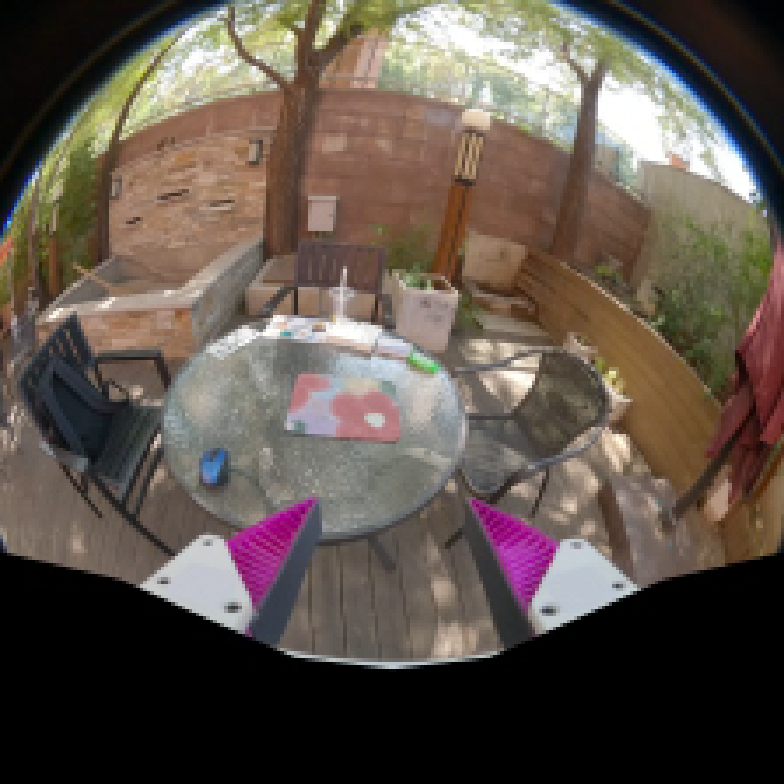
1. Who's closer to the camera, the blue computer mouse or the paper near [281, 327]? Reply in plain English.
For the blue computer mouse versus the paper near [281, 327], closer to the camera is the blue computer mouse.
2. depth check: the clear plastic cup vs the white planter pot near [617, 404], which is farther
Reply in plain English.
Between the clear plastic cup and the white planter pot near [617, 404], the one lying at greater depth is the white planter pot.
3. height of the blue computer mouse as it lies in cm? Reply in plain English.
The blue computer mouse rises 3.6 cm from the work surface.
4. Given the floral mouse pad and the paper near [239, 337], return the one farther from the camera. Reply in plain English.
Of the floral mouse pad and the paper near [239, 337], the more distant from the viewpoint is the paper.
